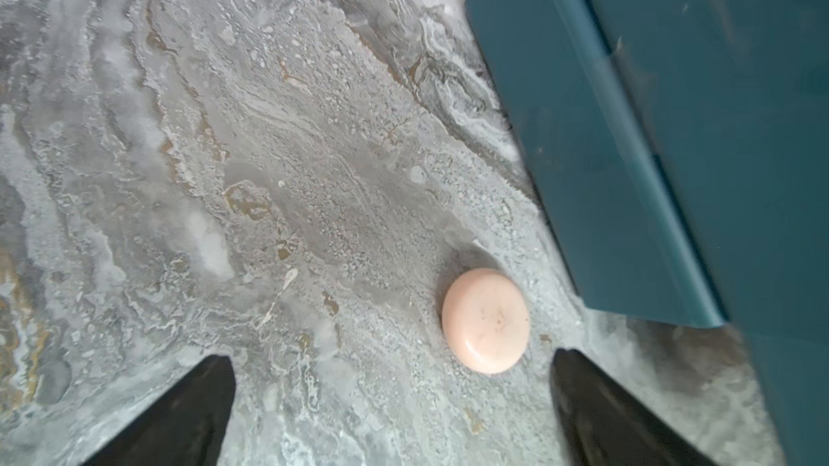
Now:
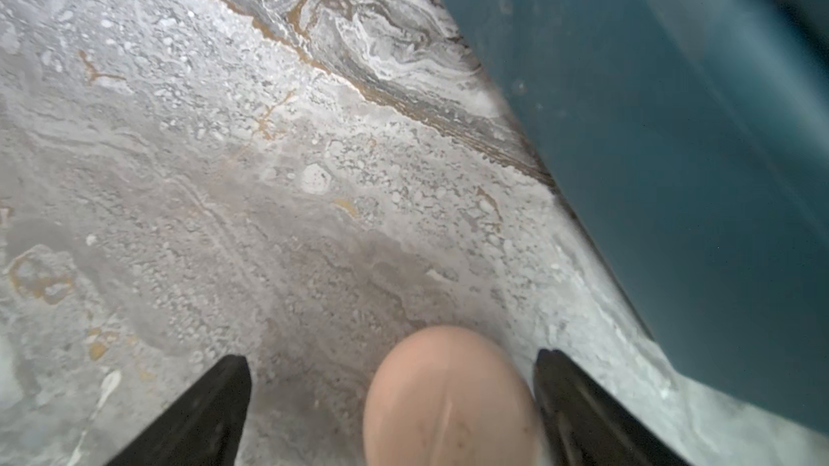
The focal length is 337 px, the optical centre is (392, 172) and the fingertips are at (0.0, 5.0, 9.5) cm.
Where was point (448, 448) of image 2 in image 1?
[494, 323]
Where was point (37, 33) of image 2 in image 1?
[248, 36]
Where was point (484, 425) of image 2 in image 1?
[509, 314]
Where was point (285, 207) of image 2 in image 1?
[400, 188]
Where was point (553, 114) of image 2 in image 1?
[556, 168]
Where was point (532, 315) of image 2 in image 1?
[522, 273]
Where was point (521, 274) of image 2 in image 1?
[519, 250]
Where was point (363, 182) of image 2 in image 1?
[443, 182]
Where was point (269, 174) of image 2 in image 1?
[392, 166]
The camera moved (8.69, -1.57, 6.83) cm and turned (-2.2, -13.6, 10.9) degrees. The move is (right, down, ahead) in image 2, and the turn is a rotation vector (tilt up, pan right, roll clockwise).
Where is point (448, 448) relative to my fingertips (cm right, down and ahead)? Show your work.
Match in image 1: (494, 323)
Lens distortion: small
With the camera's turn undone = (494, 323) rotated by (2.2, 13.6, -10.9) degrees = (617, 293)
Shift in x = 617 - 448 = 169 px
Pixels from centre = 617 - 392 = 225 px
Depth = (focal length * move right - pixels from centre * move ahead) / shift = (337 * 8.69 - 225 * 6.83) / 169 = (2928.53 - 1536.75) / 169 = 1391.78 / 169 = 8.2 cm
Right of the camera ≈ 1.4 cm
Down from the camera ≈ 6.3 cm
From the fingertips = (right, down, depth) - fingertips = (1.4, 6.3, 8.2) - (0.0, 5.0, 9.5) = (1.4, 1.3, -1.3) cm
If I closed now, would that point be between the fingertips? yes
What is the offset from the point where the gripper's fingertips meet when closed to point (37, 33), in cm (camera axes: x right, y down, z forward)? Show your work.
Match in image 1: (248, 36)
Lens distortion: small
With the camera's turn undone = (248, 36) rotated by (2.2, 13.6, -10.9) degrees = (311, 53)
Shift in x = 311 - 37 = 274 px
Pixels from centre = 311 - 392 = -81 px
Depth = (focal length * move right - pixels from centre * move ahead) / shift = (337 * 8.69 - (-81) * 6.83) / 274 = (2928.53 - (-553.23)) / 274 = 3481.76 / 274 = 12.7 cm
Right of the camera ≈ -13.4 cm
Down from the camera ≈ -5.0 cm
From the fingertips = (right, down, depth) - fingertips = (-13.4, -5.0, 12.7) - (0.0, 5.0, 9.5) = (-13.4, -10.0, 3.2) cm
If I closed now, would that point be between the fingertips? no
